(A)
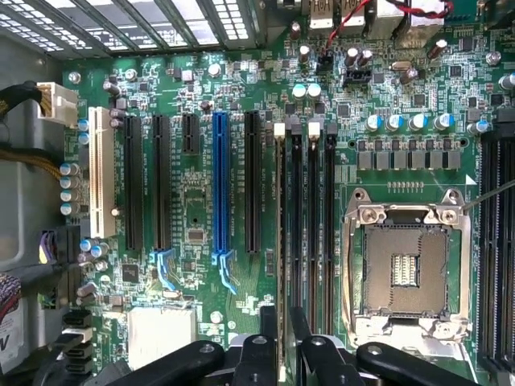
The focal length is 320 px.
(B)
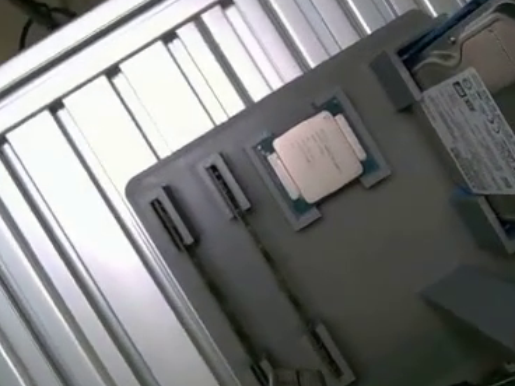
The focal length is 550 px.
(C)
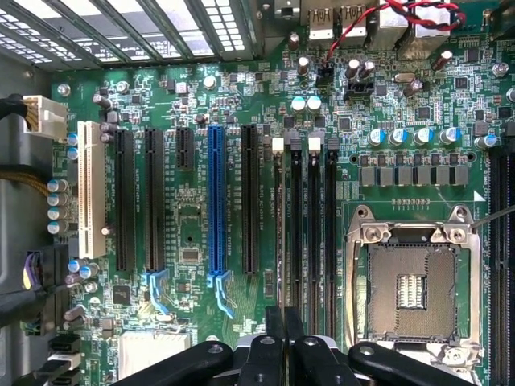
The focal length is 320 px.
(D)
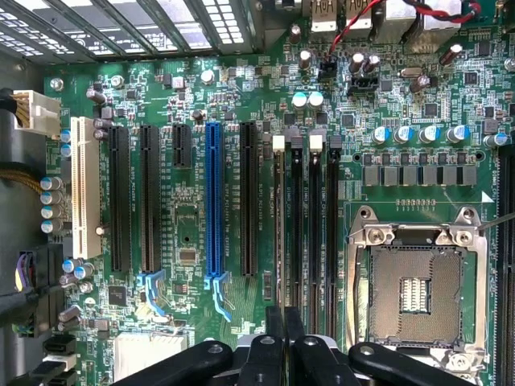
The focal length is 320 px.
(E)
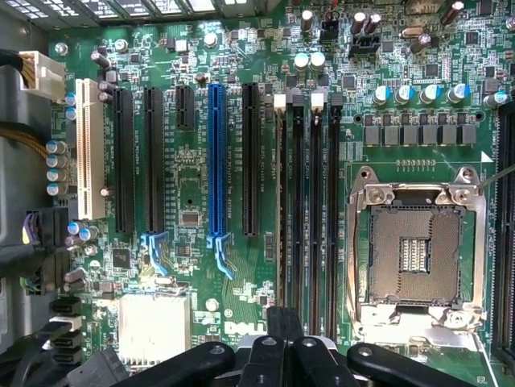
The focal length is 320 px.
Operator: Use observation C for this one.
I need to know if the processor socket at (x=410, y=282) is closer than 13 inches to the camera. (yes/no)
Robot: Yes
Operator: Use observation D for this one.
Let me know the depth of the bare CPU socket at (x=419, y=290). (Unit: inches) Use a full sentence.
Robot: Relative to the camera, the bare CPU socket at (x=419, y=290) sits at a depth of 7 inches.
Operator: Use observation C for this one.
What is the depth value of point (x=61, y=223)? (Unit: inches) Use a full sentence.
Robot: The z-distance from the camera to point (x=61, y=223) is 8 inches.
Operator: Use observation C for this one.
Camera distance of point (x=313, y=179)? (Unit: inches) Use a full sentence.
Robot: The estimated depth of point (x=313, y=179) from the camera is 8 inches.
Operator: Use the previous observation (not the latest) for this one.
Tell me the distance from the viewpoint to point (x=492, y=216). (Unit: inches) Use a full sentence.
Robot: The z-distance from the camera to point (x=492, y=216) is 7 inches.
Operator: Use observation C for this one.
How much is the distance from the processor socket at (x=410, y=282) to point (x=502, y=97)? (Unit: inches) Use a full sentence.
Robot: Measured in 3D, the distance from the processor socket at (x=410, y=282) to point (x=502, y=97) is 5 inches.
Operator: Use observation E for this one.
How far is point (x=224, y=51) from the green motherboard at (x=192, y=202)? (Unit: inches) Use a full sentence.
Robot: The segment joining point (x=224, y=51) and the green motherboard at (x=192, y=202) has a length of 4 inches.
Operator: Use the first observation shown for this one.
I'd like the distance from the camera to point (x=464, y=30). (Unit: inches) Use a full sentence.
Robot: From where the picture was taken, point (x=464, y=30) is about 7 inches away.
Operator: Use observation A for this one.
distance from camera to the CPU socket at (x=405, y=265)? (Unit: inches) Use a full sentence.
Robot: The distance from the camera to the CPU socket at (x=405, y=265) comes out to 8 inches.
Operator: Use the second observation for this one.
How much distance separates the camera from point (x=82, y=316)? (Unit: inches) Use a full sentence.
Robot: Seen from the camera, point (x=82, y=316) lies at a depth of 13 inches.
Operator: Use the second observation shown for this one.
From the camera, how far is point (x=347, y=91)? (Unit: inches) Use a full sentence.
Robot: Seen from the camera, point (x=347, y=91) lies at a depth of 13 inches.
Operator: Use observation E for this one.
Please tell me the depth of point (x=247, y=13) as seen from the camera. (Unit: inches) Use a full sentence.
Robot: In camera coordinates, point (x=247, y=13) has a depth of 7 inches.
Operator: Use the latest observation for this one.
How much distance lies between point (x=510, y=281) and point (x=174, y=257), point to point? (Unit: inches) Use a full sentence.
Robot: A straight line from point (x=510, y=281) to point (x=174, y=257) would be 8 inches long.
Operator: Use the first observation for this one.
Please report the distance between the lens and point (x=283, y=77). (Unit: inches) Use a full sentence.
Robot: From where the picture was taken, point (x=283, y=77) is about 8 inches away.
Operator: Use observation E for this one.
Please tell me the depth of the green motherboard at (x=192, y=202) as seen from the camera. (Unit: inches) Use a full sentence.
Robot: Relative to the camera, the green motherboard at (x=192, y=202) sits at a depth of 8 inches.
